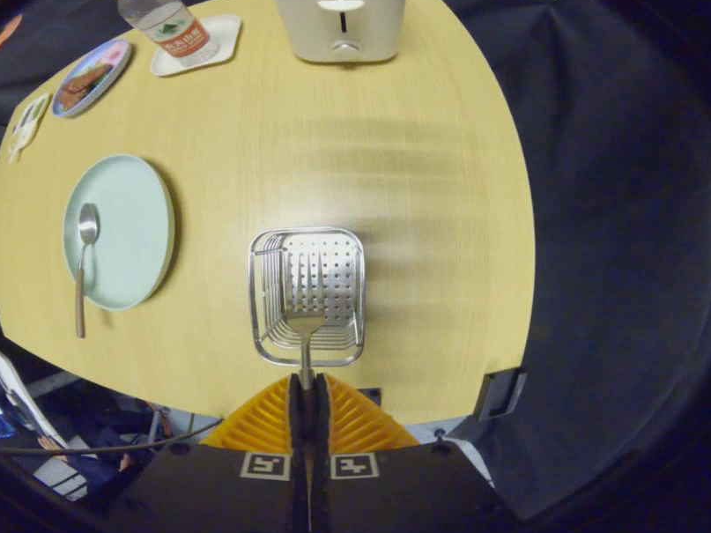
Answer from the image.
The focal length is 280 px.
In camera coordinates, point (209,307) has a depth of 27.8 cm.
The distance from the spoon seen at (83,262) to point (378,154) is 40.3 cm.
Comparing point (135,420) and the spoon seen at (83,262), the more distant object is point (135,420).
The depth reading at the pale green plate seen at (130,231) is 26.0 cm.
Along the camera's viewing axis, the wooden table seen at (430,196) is 27.3 cm out.
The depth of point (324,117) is 26.4 cm.
